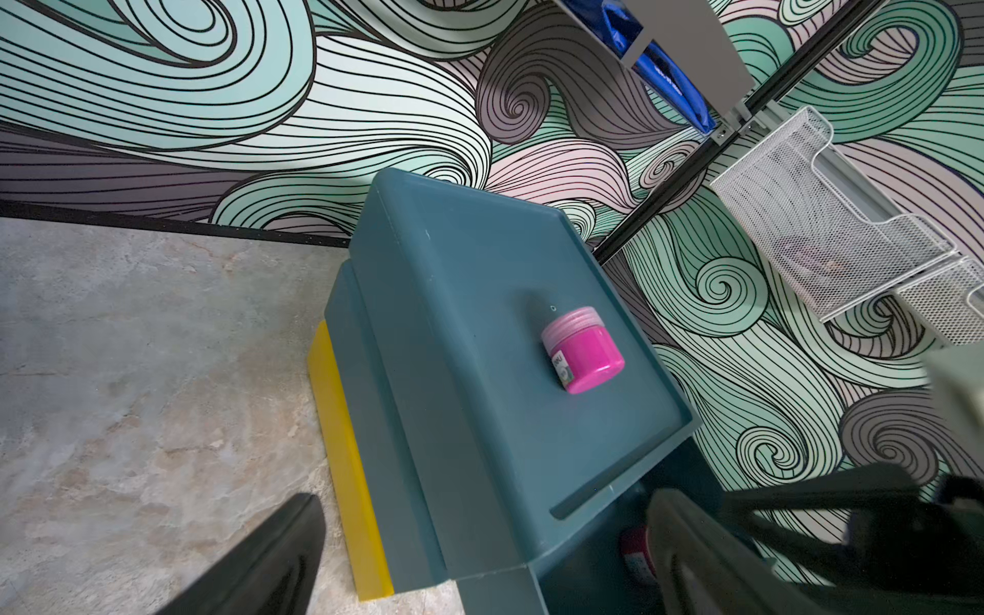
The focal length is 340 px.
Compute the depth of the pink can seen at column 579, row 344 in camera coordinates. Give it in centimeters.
19.2 cm, roughly.
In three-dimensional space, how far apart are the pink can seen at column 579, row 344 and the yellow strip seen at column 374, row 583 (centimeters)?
Roughly 22.2 cm.
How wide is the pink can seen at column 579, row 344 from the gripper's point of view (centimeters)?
3.5 cm, roughly.
